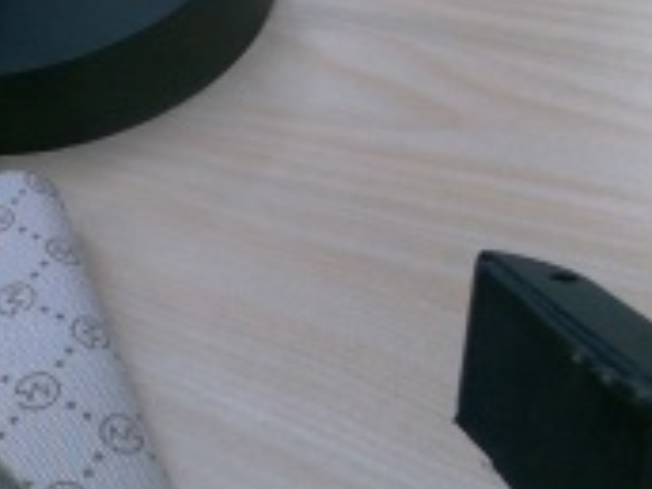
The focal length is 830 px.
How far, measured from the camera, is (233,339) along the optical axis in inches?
7.36

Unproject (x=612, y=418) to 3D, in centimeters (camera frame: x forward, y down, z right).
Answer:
(7.8, 1.5, 2.4)

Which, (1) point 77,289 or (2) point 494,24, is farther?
(2) point 494,24

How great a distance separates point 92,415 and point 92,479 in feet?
0.044

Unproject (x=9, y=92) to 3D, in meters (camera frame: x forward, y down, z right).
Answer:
(0.207, -0.041, -0.084)

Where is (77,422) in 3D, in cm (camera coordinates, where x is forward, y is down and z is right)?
(14.5, 3.3, -4.5)

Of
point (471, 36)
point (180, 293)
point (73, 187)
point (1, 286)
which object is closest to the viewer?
point (1, 286)

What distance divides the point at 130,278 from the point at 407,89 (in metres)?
0.094

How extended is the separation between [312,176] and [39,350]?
3.53 inches

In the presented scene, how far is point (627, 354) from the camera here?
0.080 metres

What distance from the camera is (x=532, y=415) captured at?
0.091 m

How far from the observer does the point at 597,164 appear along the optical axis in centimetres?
21.7

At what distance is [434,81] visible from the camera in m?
0.238

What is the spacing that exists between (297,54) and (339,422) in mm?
119

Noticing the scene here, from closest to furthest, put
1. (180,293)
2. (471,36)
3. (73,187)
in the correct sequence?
(180,293), (73,187), (471,36)

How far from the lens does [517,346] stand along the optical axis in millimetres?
93

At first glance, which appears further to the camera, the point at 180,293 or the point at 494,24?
the point at 494,24

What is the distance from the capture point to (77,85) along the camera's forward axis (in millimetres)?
212

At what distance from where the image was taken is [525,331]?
9.1 cm

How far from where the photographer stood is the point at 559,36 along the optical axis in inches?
9.76

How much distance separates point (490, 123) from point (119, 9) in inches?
4.83

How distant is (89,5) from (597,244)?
0.559ft

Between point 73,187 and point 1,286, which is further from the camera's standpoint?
point 73,187
